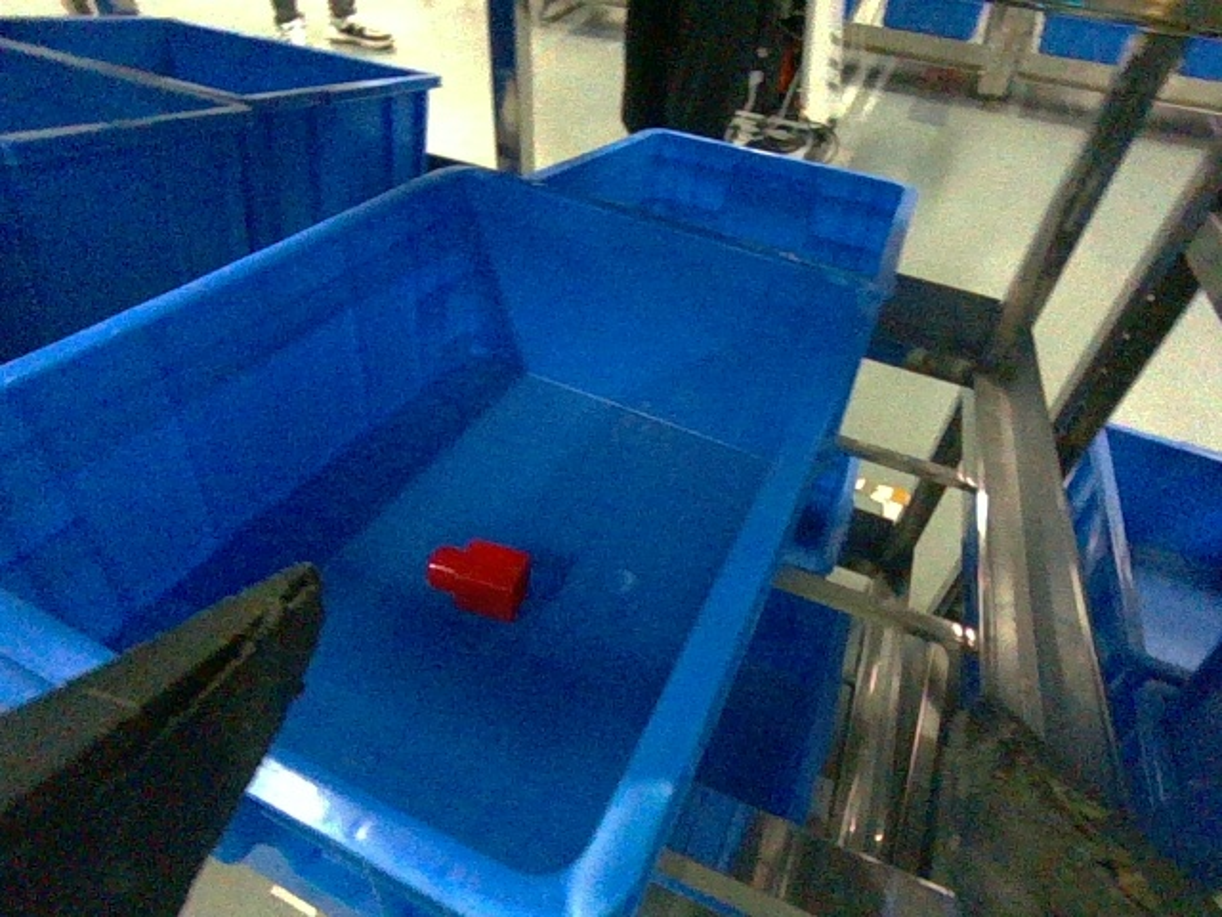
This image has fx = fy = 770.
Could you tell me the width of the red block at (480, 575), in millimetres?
43 millimetres
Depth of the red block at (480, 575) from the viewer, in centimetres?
45.0 centimetres
